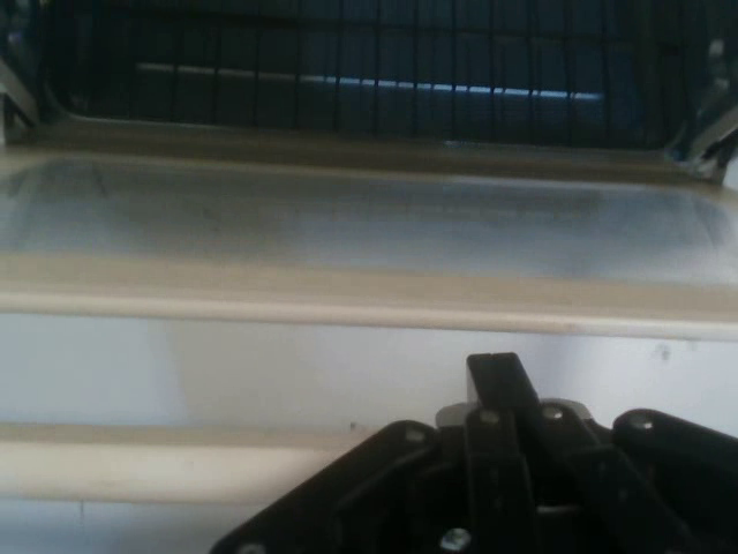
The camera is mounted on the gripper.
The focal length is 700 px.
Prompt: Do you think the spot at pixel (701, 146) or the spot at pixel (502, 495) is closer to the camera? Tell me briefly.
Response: Should be the spot at pixel (502, 495).

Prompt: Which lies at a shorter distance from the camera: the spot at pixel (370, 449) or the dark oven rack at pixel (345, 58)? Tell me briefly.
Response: The spot at pixel (370, 449) is closest.

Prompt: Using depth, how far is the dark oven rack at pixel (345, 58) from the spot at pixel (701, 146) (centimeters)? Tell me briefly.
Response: It comes to 20.5cm.

